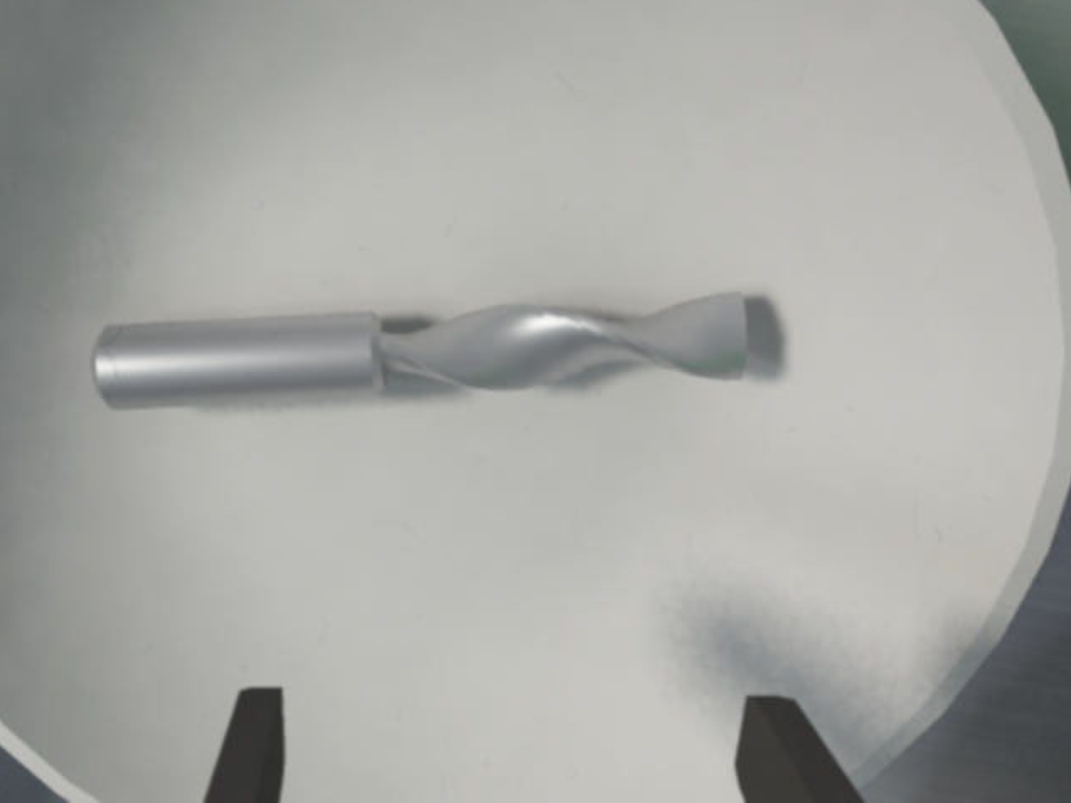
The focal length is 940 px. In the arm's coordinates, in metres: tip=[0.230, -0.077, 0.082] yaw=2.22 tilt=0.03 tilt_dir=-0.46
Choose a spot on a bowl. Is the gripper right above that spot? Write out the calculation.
Bowl: at (430, 507)
Going straight down, the gripper lands at: (484, 452)
Error right in the picture ≈ -0.007 m
Error up in the picture ≈ -0.010 m
Picture right, in the arm's axes = (cos(yaw), sin(yaw)) = (cos(2.22), sin(2.22)) = (-0.605, 0.797)
Picture up, in the arm's axes = (-sin(yaw), cos(yaw)) = (-0.797, -0.605)
Move = error right · picture right + error up · picture up = -0.007 · (-0.605, 0.797) + (-0.010) · (-0.797, -0.605) = (0.012, 0.000) m
Goal = tip + move = (0.230, -0.077) + (0.012, 0.000) = (0.242, -0.077) m
Distance to move = √(0.012² + 0.000²) = 0.012 m
Lined up (within 0.02 m)? 0.012 < 0.02, so yes
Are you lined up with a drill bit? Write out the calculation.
Drill bit: at (371, 354)
Going straight down, the gripper lands at: (484, 452)
Error right in the picture ≈ -0.016 m
Error up in the picture ≈ 0.021 m
Picture right, in the arm's axes = (cos(yaw), sin(yaw)) = (cos(2.22), sin(2.22)) = (-0.605, 0.797)
Picture up, in the arm's axes = (-sin(yaw), cos(yaw)) = (-0.797, -0.605)
Move = error right · picture right + error up · picture up = -0.016 · (-0.605, 0.797) + 0.021 · (-0.797, -0.605) = (-0.007, -0.025) m
Goal = tip + move = (0.230, -0.077) + (-0.007, -0.025) = (0.223, -0.102) m
Distance to move = √((-0.007)² + (-0.025)²) = 0.026 m
Lined up (within 0.02 m)? 0.026 ≥ 0.02, so no
